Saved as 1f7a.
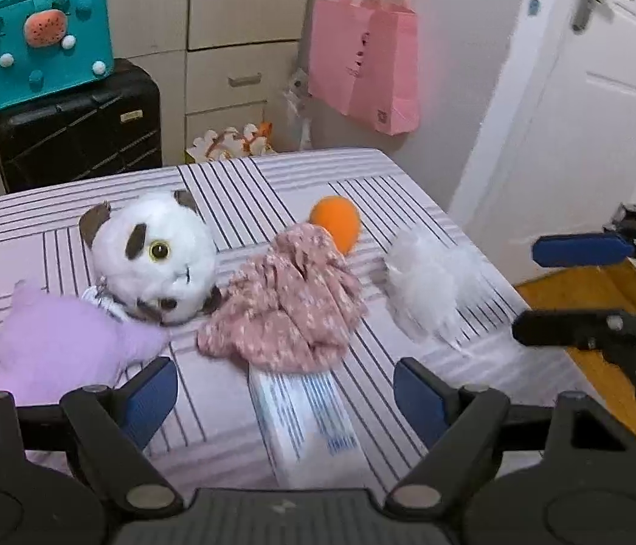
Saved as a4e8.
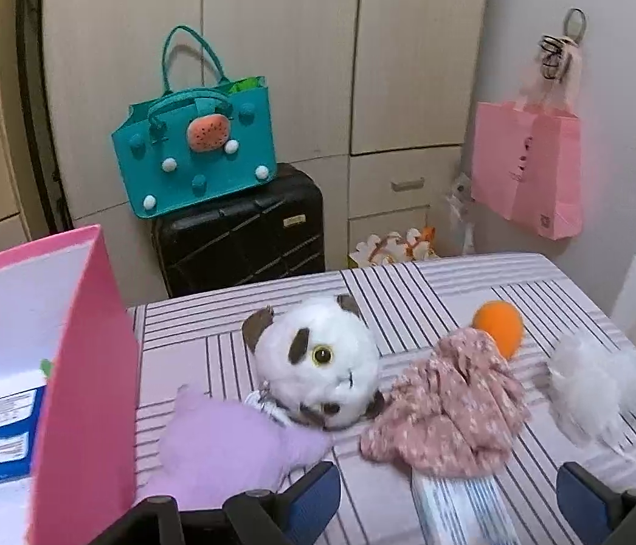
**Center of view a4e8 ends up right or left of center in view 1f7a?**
left

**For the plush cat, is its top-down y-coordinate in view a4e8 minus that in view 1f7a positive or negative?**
positive

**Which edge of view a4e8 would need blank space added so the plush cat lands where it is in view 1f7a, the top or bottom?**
bottom

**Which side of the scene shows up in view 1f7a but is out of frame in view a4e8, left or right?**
right

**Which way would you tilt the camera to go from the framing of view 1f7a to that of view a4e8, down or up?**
up

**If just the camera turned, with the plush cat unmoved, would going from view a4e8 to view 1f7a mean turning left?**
no

